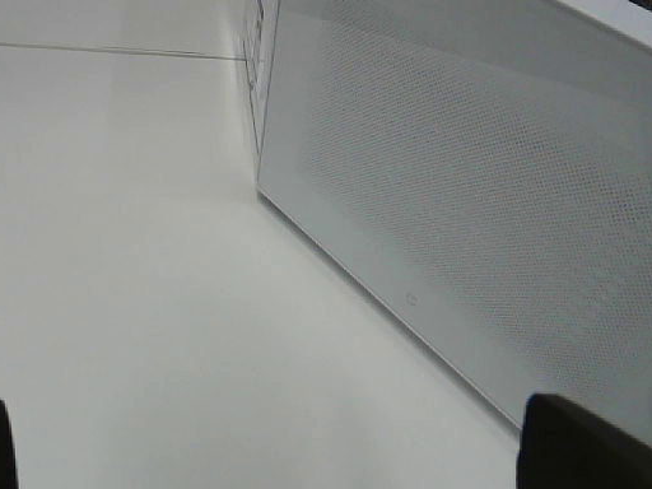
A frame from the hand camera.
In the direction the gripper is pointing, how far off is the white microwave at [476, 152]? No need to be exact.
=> 24 cm.
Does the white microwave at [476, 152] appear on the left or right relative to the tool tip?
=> My answer: right.
